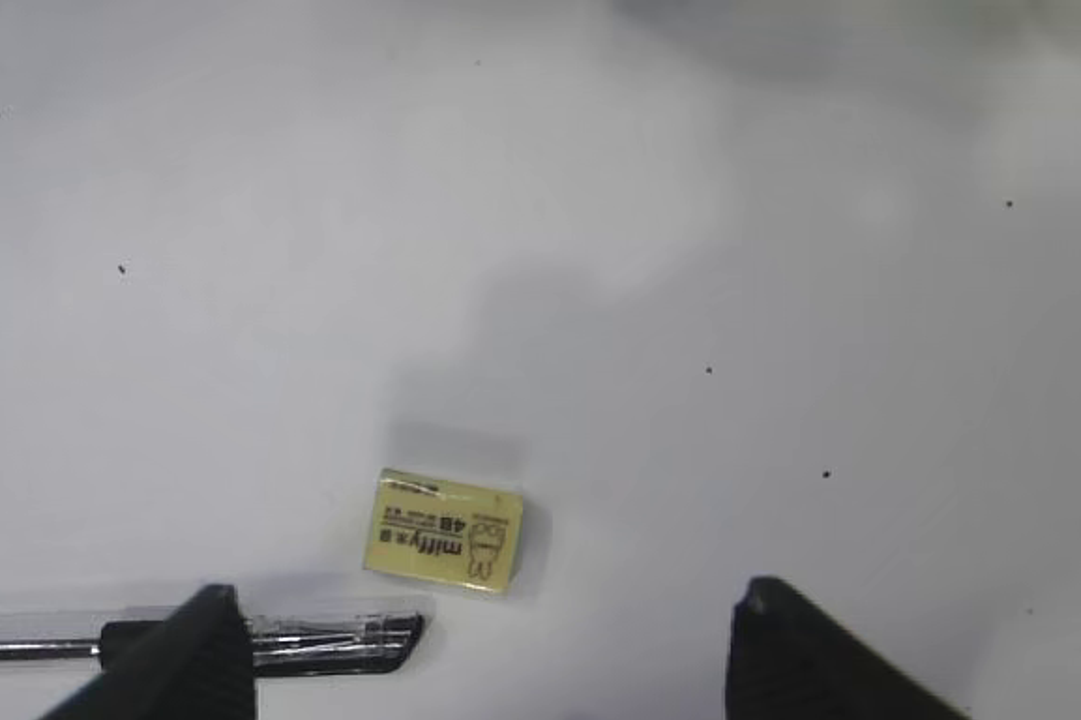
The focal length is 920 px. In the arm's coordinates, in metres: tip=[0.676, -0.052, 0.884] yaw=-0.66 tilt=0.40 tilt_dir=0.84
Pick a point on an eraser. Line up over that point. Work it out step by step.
Eraser: pixel (443, 533)
Where the gripper would land: (471, 521)
Gap right in the picture ≈ -0.007 m
Gap up in the picture ≈ -0.003 m
Picture right, in the arm's axes = (cos(yaw), sin(yaw)) = (cos(-0.66), sin(-0.66)) = (0.790, -0.613)
Picture up, in the arm's axes = (-sin(yaw), cos(yaw)) = (0.613, 0.790)
Move = gap right × picture right + gap up × picture up = -0.007 × (0.790, -0.613) + (-0.003) × (0.613, 0.790) = (-0.007, 0.002) m
Goal = tip + move = (0.676, -0.052) + (-0.007, 0.002) = (0.669, -0.050) m
Distance to move = √((-0.007)² + 0.002²) = 0.007 m
Lined up before moving (within 0.02 m)? 0.007 < 0.02, so yes
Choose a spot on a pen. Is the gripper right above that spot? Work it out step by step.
Pen: pixel (330, 647)
Where the gripper would land: (471, 521)
Gap right in the picture ≈ -0.031 m
Gap up in the picture ≈ -0.028 m
Picture right, in the arm's axes = (cos(yaw), sin(yaw)) = (cos(-0.66), sin(-0.66)) = (0.790, -0.613)
Picture up, in the arm's axes = (-sin(yaw), cos(yaw)) = (0.613, 0.790)
Move = gap right × picture right + gap up × picture up = -0.031 × (0.790, -0.613) + (-0.028) × (0.613, 0.790) = (-0.042, -0.003) m
Goal = tip + move = (0.676, -0.052) + (-0.042, -0.003) = (0.634, -0.055) m
Distance to move = √((-0.042)² + (-0.003)²) = 0.042 m
Lined up (within 0.02 m)? 0.042 ≥ 0.02, so no
